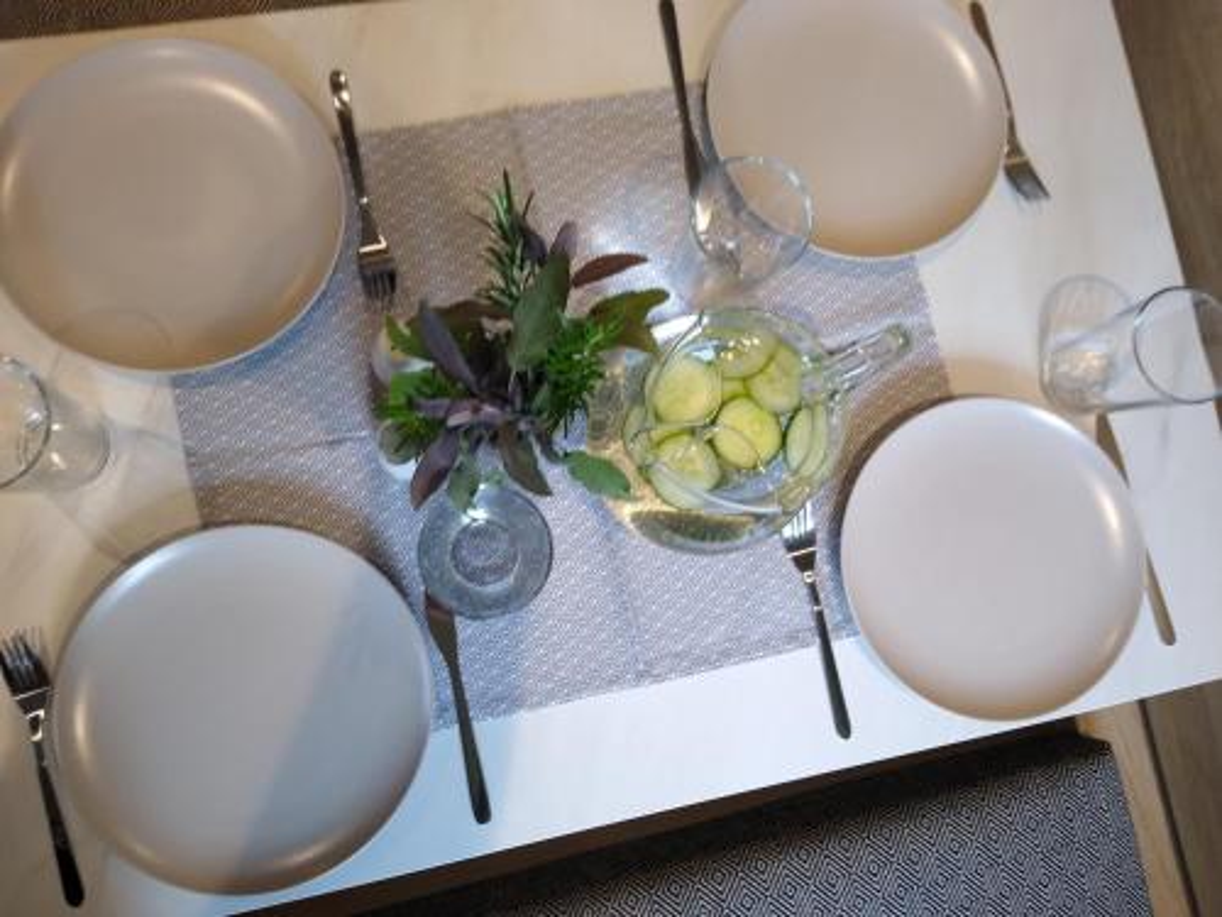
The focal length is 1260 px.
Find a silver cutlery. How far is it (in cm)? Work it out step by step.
Pixel: (805, 566)
Endpoints: (797, 512), (844, 737)
Span in pixels = √((844 − 797)² + (737 − 512)²) = 230 px
True span ≈ 18.2 cm
Distance from the camera = focal length × true span ÷ span in pixels = 1260 × 18.2 ÷ 230 = 99.7 cm
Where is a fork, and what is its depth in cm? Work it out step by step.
Pixel: (372, 235)
Endpoints: (336, 72), (384, 306)
Span in pixels = √((384 − 336)² + (306 − 72)²) = 239 px
True span ≈ 18.4 cm
Distance from the camera = focal length × true span ÷ span in pixels = 1260 × 18.4 ÷ 239 = 97.0 cm
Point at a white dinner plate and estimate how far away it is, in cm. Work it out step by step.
Pixel: (243, 707)
Endpoints: (72, 795), (414, 619)
Span in pixels = √((414 − 72)² + (795 − 619)²) = 385 px
True span ≈ 28.0 cm
Distance from the camera = focal length × true span ÷ span in pixels = 1260 × 28.0 ÷ 385 = 91.6 cm
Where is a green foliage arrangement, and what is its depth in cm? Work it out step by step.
Pixel: (512, 363)
Endpoints: (419, 504), (575, 228)
Span in pixels = √((575 − 419)² + (504 − 228)²) = 317 px
True span ≈ 19.0 cm
Distance from the camera = focal length × true span ÷ span in pixels = 1260 × 19.0 ÷ 317 = 75.5 cm
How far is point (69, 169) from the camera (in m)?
0.948
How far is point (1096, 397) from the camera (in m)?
1.079
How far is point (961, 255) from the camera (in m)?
1.072
